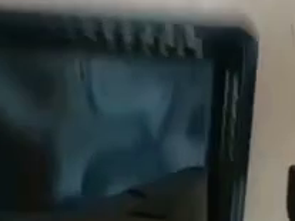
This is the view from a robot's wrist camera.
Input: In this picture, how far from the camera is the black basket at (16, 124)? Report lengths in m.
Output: I'd say 0.198 meters.
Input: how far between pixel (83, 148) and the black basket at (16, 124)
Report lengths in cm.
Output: Close to 3.0 centimeters.
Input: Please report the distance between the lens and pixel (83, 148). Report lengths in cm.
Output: Pixel (83, 148) sits about 19.3 centimeters away.
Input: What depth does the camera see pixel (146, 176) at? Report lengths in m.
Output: 0.190 meters.
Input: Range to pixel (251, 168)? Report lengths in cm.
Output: I'd say 18.4 centimeters.
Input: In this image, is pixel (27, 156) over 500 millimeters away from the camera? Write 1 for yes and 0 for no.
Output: 0
